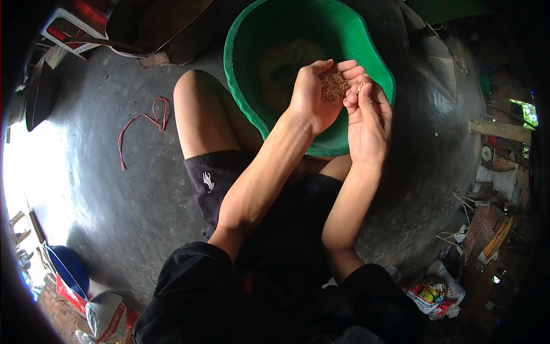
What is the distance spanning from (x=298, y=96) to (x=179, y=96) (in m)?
0.273

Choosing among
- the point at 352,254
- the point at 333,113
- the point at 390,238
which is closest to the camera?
the point at 333,113

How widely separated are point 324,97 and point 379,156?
0.118 m

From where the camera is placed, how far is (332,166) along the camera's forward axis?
1.566 feet

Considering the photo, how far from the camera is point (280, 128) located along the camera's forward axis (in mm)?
239

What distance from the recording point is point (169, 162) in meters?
0.508

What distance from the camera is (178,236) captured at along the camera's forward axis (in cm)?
57.3

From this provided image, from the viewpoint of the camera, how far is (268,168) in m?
0.259

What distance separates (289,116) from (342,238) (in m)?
0.253

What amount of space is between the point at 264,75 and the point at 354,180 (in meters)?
0.399

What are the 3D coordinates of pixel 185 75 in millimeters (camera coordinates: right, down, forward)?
(-196, -215, 316)

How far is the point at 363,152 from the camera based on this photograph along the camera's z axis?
225 millimetres

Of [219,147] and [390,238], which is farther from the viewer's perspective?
[390,238]

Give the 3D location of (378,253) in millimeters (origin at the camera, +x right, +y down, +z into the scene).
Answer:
(604, 468, 795)

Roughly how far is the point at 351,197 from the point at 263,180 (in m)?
0.151

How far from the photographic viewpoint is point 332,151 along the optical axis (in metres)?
0.386

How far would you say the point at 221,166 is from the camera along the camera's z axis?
1.172ft

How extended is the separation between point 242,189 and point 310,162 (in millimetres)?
266

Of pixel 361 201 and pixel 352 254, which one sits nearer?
pixel 361 201

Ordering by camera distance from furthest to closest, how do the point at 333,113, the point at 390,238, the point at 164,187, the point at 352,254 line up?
the point at 390,238
the point at 164,187
the point at 352,254
the point at 333,113

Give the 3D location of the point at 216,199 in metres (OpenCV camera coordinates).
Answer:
(-0.118, 0.058, 0.352)

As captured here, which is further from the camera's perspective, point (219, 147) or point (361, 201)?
point (219, 147)

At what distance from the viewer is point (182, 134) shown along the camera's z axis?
13.59 inches
